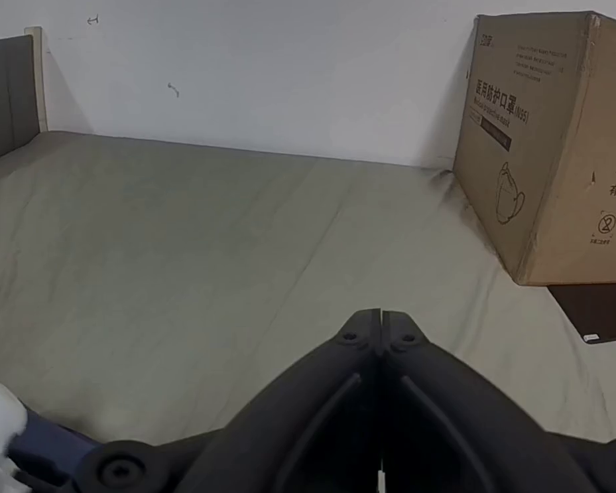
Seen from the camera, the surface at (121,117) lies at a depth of 1174 millimeters.
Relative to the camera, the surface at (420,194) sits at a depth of 943 millimeters.
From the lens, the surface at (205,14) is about 967 millimeters away.
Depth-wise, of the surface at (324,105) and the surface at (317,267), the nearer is the surface at (317,267).
